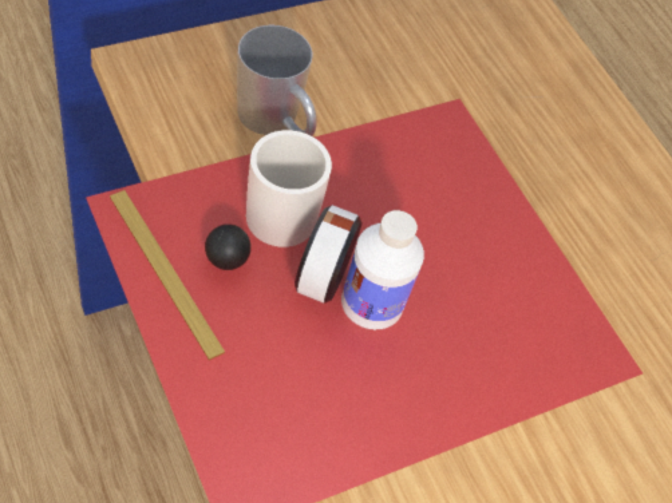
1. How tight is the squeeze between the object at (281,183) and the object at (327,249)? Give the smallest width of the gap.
about 0.9 centimetres
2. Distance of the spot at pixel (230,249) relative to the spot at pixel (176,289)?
about 6.3 centimetres
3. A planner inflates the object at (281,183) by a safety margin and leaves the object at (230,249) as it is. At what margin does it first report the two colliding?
about 1.7 centimetres
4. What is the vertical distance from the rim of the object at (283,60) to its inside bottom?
about 8.2 centimetres
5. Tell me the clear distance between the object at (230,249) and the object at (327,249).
about 5.1 centimetres
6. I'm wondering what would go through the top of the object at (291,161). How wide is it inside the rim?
about 6.4 centimetres
